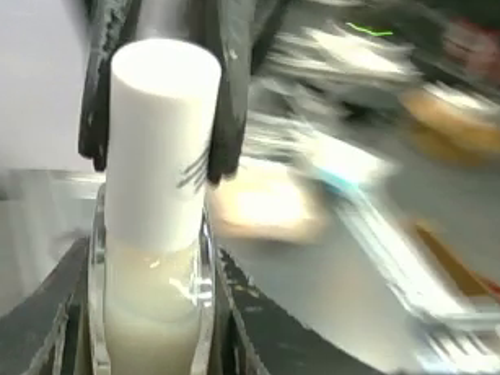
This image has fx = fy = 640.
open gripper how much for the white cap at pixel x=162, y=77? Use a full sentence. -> The physical width of the white cap at pixel x=162, y=77 comes out to 0.6 inches.
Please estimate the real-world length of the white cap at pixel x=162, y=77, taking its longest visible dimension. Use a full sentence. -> From one end to the other, the white cap at pixel x=162, y=77 is roughly 1.3 inches.
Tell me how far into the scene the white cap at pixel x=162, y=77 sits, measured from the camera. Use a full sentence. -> Looking through the camera, the white cap at pixel x=162, y=77 is about 3.7 inches away.
